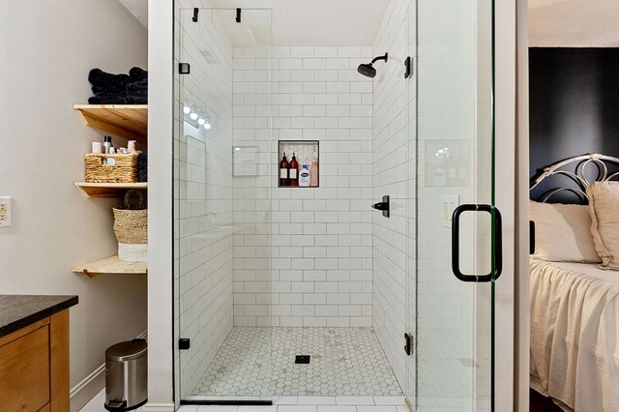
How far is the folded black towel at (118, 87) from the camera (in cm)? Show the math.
Endpoints: (88, 81), (147, 81)
True span ≈ 35.0 cm
Apparent span = 147 - 88 = 59 px
Focal length ≈ 360 px
Depth = focal length × true span / apparent span = 360 × 35.0 / 59 = 213.6 cm
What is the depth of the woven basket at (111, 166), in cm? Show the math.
Endpoints: (84, 168), (137, 168)
True span ≈ 30.4 cm
Apparent span = 137 - 84 = 53 px
Depth = focal length × true span / apparent span = 360 × 30.4 / 53 = 206.5 cm
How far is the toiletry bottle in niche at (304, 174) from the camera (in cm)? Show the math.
Endpoints: (304, 163), (304, 187)
True span ≈ 21.5 cm
Apparent span = 187 - 163 = 24 px
Depth = focal length × true span / apparent span = 360 × 21.5 / 24 = 322.5 cm
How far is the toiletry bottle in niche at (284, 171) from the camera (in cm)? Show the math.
Endpoints: (284, 152), (284, 186)
True span ≈ 31.3 cm
Apparent span = 186 - 152 = 34 px
Depth = focal length × true span / apparent span = 360 × 31.3 / 34 = 331.4 cm
